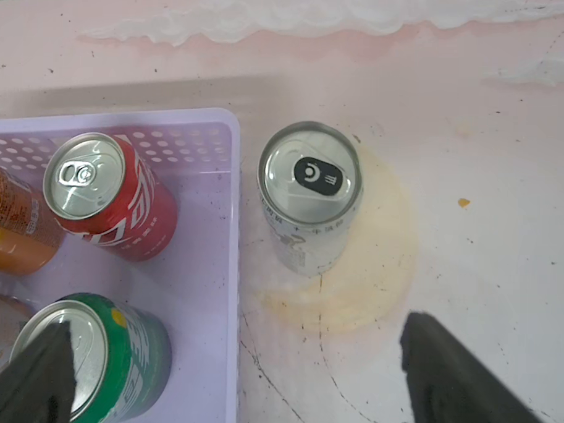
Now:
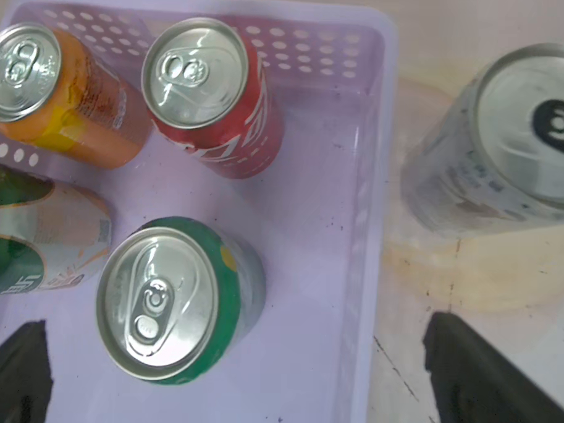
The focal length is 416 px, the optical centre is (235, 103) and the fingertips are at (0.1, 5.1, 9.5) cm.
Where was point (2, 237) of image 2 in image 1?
out of view
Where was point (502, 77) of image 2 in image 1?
[277, 148]
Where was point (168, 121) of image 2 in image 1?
[65, 216]
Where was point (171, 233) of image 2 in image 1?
[69, 304]
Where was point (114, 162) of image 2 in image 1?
[31, 266]
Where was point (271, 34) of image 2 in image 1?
[153, 136]
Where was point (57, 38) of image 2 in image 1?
out of view
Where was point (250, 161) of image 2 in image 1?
[146, 241]
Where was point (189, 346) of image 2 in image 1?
[85, 397]
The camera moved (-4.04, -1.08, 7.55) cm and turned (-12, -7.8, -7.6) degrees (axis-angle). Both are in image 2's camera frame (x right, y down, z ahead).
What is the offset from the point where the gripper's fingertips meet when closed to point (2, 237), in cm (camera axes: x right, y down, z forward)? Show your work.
Same point in image 1: out of view, so can't triangulate
Estimated depth ≈ 20.6 cm
Right of the camera ≈ -11.5 cm
Down from the camera ≈ 6.2 cm
From the fingertips = (right, down, depth) - fingertips = (-11.5, 6.2, 20.6) - (0.1, 5.1, 9.5) = (-11.6, 1.1, 11.1) cm
Would the fingertips close on that exact spot? no
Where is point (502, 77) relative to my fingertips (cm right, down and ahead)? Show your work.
Same point in image 1: (277, 148)
Lens distortion: small
With the camera's turn undone = (277, 148) rotated by (12, 7.8, 7.6) degrees = (335, 70)
Shift in x = 335 - 502 = -167 px
Pixels from centre = 335 - 235 = 100 px
Depth = (focal length * move right - pixels from centre * move ahead) / shift = (416 * (-4.04) - 100 * 7.55) / (-167) = (-1680.64 - 755) / (-167) = -2435.64 / (-167) = 14.6 cm
Right of the camera = (x - centre x) * depth / focal length = (502 - 235) * 14.6 / 416 = 9.4 cm
Down from the camera = (y - centre y) * depth / focal length = (77 - 103) * 14.6 / 416 = -0.9 cm
From the fingertips = (right, down, depth) - fingertips = (9.4, -0.9, 14.6) - (0.1, 5.1, 9.5) = (9.3, -6.0, 5.1) cm
Would the fingertips close on that exact spot? no
